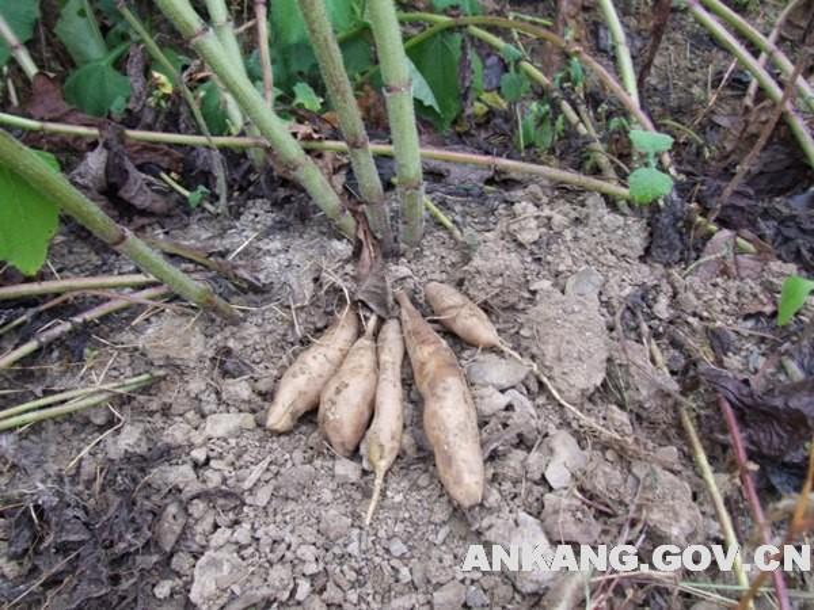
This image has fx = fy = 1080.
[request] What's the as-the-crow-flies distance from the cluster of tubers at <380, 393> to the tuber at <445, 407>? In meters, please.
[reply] About 0.061 m
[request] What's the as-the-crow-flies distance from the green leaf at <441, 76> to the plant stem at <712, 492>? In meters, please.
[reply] About 0.531 m
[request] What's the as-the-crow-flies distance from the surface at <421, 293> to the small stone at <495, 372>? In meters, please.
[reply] About 0.120 m
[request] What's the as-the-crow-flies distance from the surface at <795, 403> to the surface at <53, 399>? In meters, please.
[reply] About 0.607 m
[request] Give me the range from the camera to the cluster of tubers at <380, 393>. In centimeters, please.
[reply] About 88.0 cm
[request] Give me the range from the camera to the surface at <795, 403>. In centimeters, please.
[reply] About 86.2 cm
